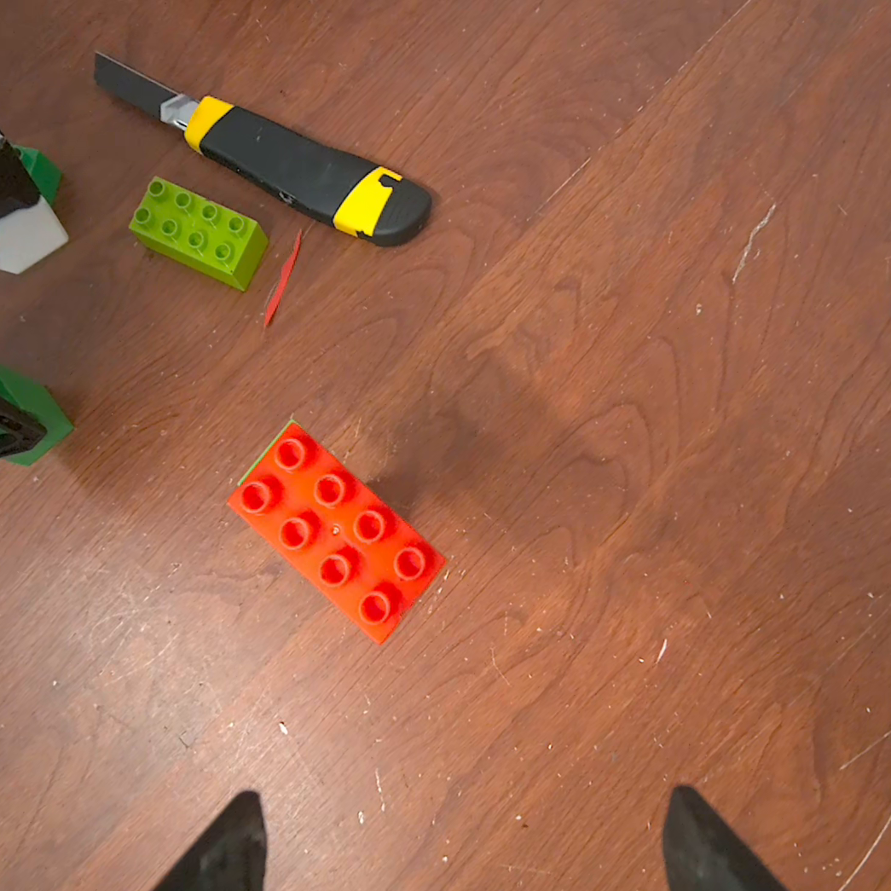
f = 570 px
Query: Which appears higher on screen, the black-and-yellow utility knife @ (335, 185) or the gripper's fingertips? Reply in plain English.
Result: The black-and-yellow utility knife @ (335, 185) is higher in the picture.
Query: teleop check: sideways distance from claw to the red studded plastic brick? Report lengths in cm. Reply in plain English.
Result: The left-right offset of the red studded plastic brick with respect to the end effector is 5.1 centimeters to the left.
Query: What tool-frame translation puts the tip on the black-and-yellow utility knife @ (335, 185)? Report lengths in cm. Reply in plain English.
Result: Your fingertips get to the black-and-yellow utility knife if you move the hand 7.5 centimeters to the left, 9.0 centimeters up and 28.5 centimeters forward.
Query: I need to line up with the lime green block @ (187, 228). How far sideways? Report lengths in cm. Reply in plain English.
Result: The left-right offset of the lime green block @ (187, 228) with respect to the end effector is 15.3 centimeters to the left.
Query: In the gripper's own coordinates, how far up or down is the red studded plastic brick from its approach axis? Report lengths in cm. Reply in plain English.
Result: On the wrist cam picture, the red studded plastic brick is away from where the fingers aim, vertically, by 0.8 centimeters up.
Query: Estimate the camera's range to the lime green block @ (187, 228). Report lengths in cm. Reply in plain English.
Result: Judging by eye, the lime green block @ (187, 228) is 30.6 centimeters from the camera.
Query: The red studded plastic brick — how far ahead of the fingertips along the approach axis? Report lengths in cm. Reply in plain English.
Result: Depth-wise, along the approach, the red studded plastic brick lies in front of the fingers by 9.2 centimeters.
